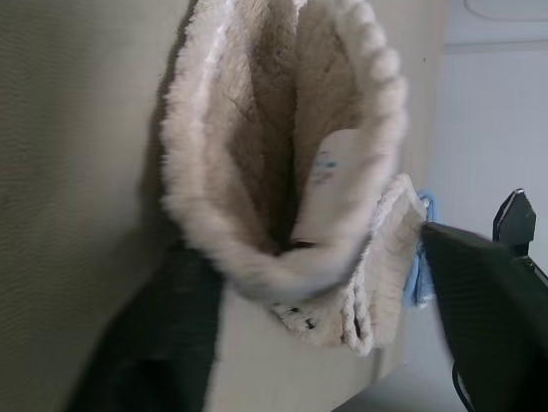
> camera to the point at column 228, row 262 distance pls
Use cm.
7.5 cm
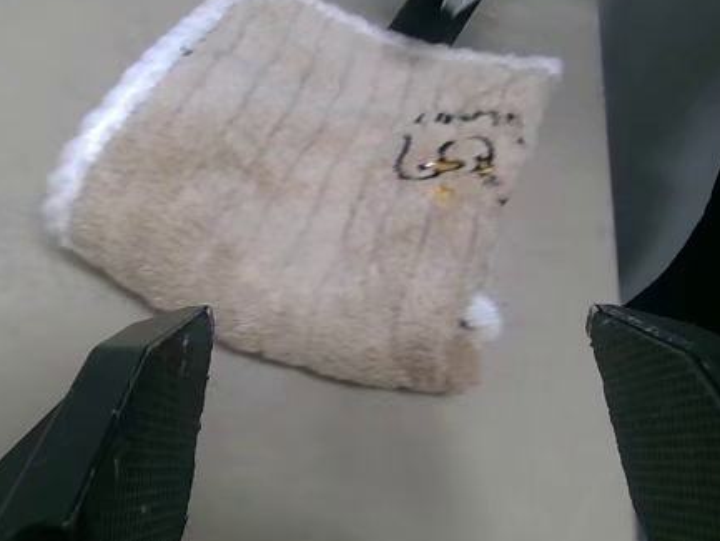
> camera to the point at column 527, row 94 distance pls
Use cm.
23.6 cm
